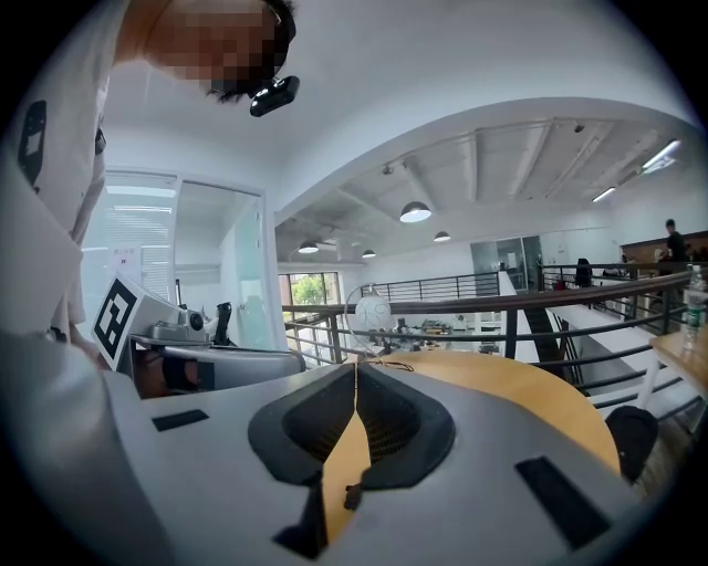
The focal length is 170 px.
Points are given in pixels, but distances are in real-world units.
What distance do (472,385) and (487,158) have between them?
457.5 centimetres

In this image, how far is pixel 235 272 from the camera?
2210mm

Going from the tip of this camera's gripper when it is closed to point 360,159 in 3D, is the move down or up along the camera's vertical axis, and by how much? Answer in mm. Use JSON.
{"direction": "up", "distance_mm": 1056}

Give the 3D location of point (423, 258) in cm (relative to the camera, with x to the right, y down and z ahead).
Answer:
(229.6, -82.9, 549.0)

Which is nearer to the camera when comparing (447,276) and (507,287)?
(507,287)

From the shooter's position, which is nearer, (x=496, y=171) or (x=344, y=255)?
(x=496, y=171)

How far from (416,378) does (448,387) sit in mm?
19

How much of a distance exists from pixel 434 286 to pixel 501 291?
7.038 feet

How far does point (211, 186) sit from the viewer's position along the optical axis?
1262mm

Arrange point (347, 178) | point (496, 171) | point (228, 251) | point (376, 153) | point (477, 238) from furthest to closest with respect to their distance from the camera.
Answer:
point (477, 238) > point (496, 171) > point (228, 251) > point (347, 178) > point (376, 153)

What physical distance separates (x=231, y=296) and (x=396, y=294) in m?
4.998

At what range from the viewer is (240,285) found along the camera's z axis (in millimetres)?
2125

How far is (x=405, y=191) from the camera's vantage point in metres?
4.072

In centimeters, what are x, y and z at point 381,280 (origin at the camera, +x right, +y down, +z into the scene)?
(91.5, -7.3, 610.3)

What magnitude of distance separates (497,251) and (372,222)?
4270mm

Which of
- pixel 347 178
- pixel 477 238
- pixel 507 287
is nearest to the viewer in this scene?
pixel 347 178

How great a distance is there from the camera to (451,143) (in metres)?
2.465

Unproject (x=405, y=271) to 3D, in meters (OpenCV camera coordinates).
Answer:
(1.732, -0.382, 5.750)

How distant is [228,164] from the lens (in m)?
1.352

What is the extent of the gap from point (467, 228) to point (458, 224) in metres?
0.312

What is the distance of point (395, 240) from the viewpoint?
18.204 feet

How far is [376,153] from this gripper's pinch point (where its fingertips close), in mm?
1488

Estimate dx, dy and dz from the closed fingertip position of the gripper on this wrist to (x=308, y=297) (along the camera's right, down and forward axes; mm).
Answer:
(-1569, 462, 5238)

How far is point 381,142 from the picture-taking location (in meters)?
1.033

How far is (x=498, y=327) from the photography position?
445.1 cm

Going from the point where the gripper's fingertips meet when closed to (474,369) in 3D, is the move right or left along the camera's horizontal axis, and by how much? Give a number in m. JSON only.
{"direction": "right", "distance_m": 0.507}

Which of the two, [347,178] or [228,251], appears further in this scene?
[228,251]
